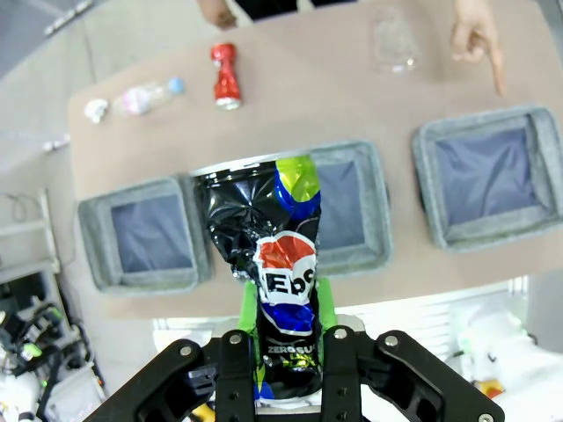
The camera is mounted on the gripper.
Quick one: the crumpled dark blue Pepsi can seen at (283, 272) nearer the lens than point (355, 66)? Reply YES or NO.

YES

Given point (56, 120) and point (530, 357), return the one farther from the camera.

point (56, 120)

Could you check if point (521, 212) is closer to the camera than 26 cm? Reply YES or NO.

NO

